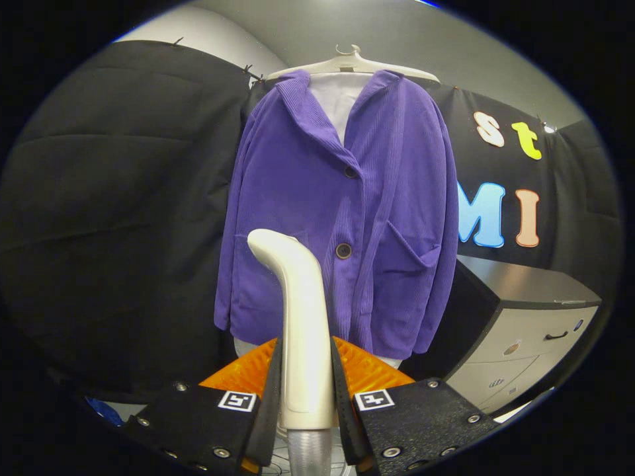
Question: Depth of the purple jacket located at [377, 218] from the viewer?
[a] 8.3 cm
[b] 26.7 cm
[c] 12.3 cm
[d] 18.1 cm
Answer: [b]

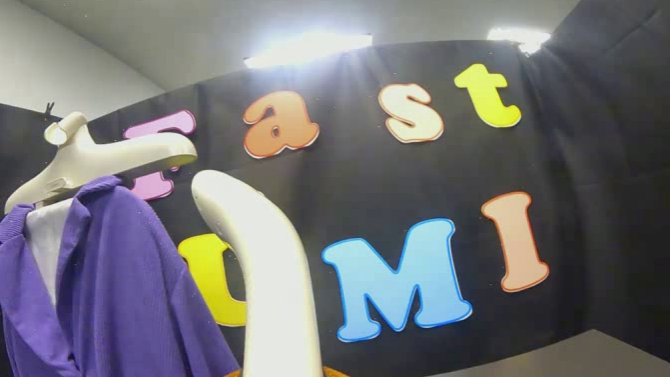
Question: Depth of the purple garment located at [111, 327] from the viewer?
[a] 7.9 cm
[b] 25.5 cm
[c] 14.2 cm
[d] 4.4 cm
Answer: [b]

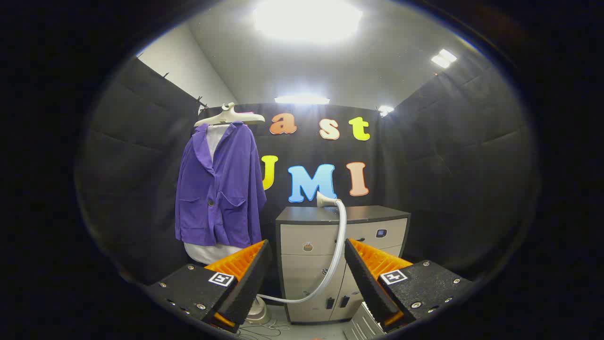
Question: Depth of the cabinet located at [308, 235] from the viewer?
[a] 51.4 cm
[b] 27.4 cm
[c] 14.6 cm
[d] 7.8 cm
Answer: [a]

